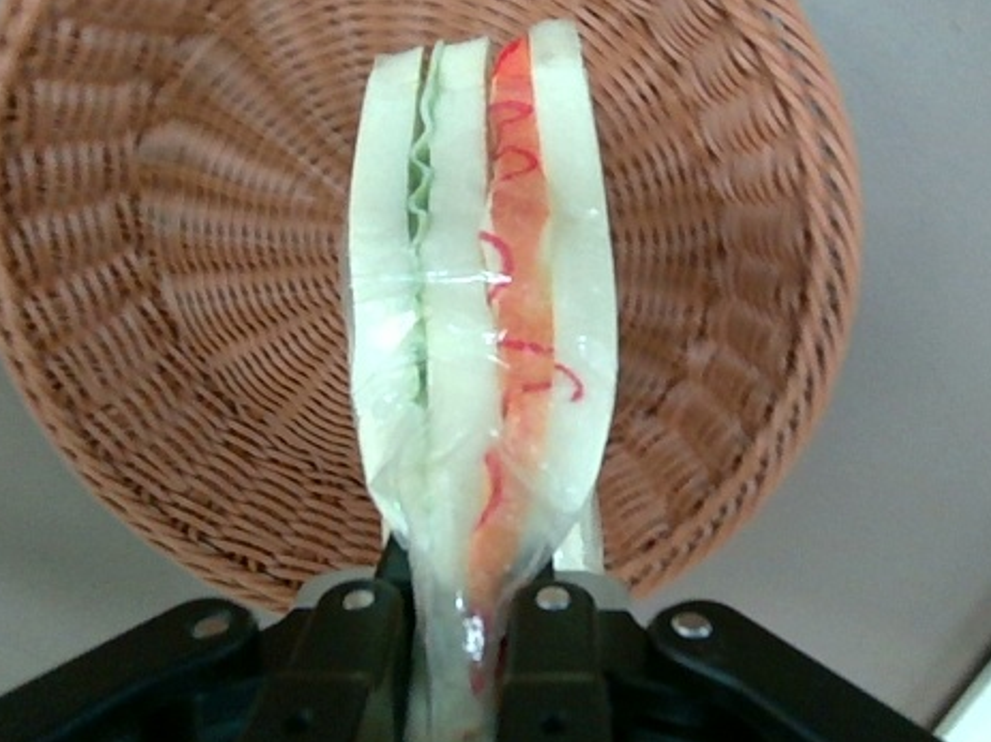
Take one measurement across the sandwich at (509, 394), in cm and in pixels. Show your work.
Actual span ≈ 4.6 cm
Edges: (355, 398), (616, 392)
Span in the image = √((616 − 355)² + (398 − 392)²) = 261 px
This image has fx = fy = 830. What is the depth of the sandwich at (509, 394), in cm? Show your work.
Distance from the camera = focal length × actual span ÷ span in the image = 830 × 4.6 ÷ 261 = 14.6 cm
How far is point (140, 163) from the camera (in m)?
0.308
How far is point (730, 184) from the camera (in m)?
0.289
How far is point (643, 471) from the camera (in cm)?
31.4
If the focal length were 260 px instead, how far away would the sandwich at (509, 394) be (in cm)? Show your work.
Distance from the camera = focal length × actual span ÷ span in the image = 260 × 4.6 ÷ 261 = 4.6 cm
